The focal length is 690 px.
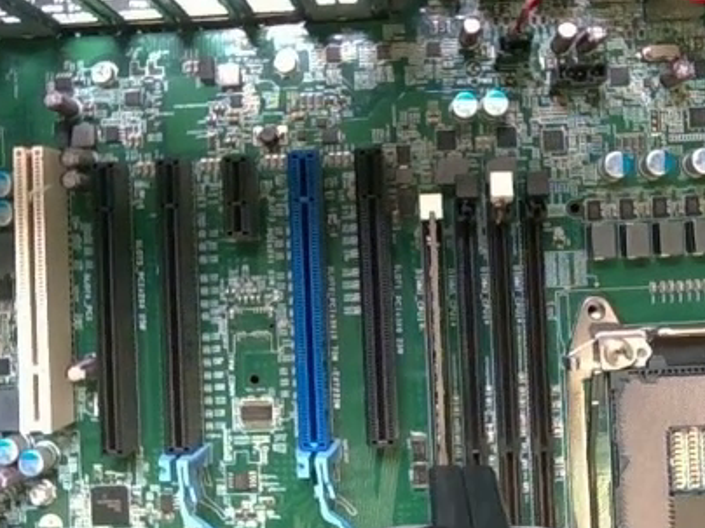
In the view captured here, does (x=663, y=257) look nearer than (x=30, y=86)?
Yes

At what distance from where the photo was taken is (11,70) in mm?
226

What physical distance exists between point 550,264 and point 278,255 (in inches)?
3.36

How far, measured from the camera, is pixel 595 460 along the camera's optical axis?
0.209 meters

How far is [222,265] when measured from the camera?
8.71 inches

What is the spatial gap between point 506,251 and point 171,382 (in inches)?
4.30

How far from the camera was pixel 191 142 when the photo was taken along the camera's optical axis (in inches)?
8.73

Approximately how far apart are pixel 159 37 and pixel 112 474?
0.140 m

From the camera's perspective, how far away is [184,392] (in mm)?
215

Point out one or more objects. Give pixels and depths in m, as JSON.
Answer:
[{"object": "ram", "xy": [435, 326], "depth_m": 0.212}]

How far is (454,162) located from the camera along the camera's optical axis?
0.681ft

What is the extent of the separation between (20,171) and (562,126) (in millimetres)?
165

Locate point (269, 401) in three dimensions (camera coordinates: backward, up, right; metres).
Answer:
(-0.220, -0.043, -0.026)

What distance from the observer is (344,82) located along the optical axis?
217 millimetres

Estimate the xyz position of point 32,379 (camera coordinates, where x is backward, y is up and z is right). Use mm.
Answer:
(-212, -34, -94)

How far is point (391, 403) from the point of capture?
0.213m
